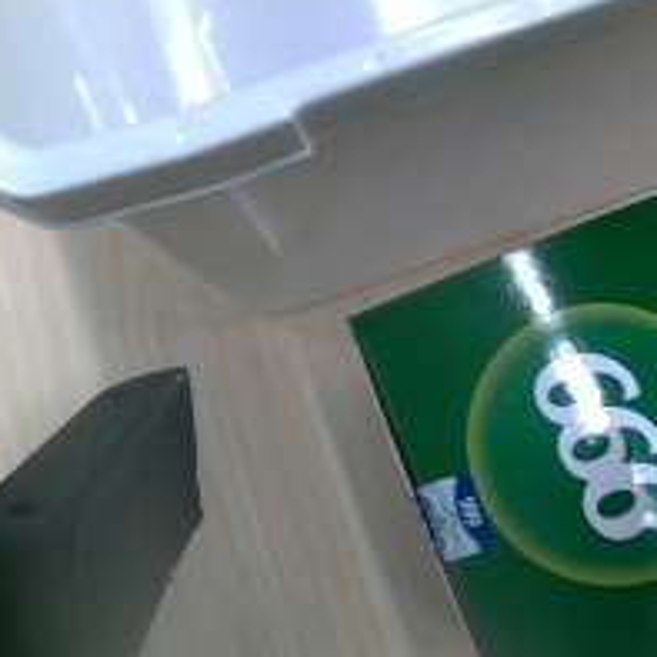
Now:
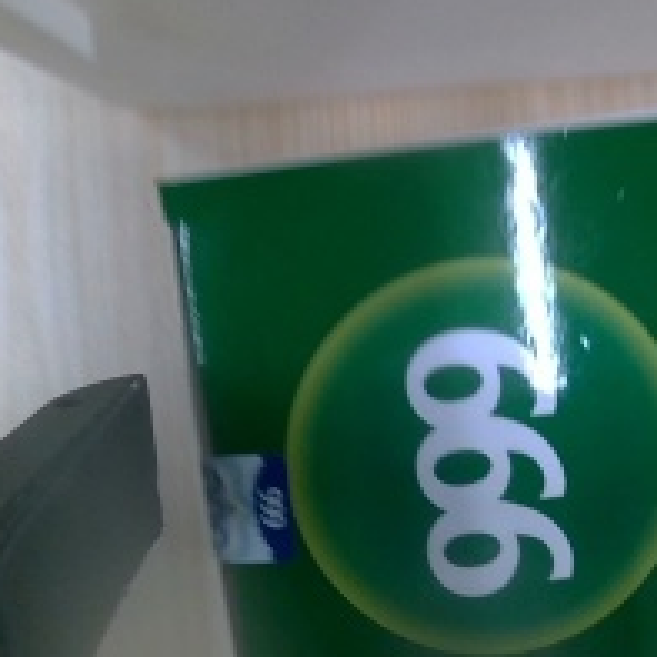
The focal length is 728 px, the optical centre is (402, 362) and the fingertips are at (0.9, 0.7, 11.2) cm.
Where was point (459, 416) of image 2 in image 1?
[578, 413]
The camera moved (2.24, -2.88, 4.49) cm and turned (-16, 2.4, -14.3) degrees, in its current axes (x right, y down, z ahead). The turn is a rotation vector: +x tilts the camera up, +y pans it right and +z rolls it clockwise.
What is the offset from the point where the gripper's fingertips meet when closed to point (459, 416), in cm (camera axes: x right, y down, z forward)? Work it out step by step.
Same point in image 1: (578, 413)
Lens distortion: small
Without the rotation = (578, 413) rotated by (16, -2.4, 14.3) degrees = (555, 249)
Parallax in y = 249 - 416 = -167 px
Pixels from centre = 249 - 362 = -113 px
Depth = (focal length * move down - pixels from centre * move ahead) / parallax = (728 * (-2.88) - (-113) * 4.49) / (-167) = (-2096.64 - (-507.37)) / (-167) = -1589.27 / (-167) = 9.5 cm
Right of the camera = (x - centre x) * depth / focal length = (459 - 402) * 9.5 / 728 = 0.7 cm
Down from the camera = (y - centre y) * depth / focal length = (416 - 362) * 9.5 / 728 = 0.7 cm
From the fingertips = (right, down, depth) - fingertips = (0.7, 0.7, 9.5) - (0.9, 0.7, 11.2) = (-0.2, 0.0, -1.7) cm
If I closed now, would that point be between the fingertips? yes
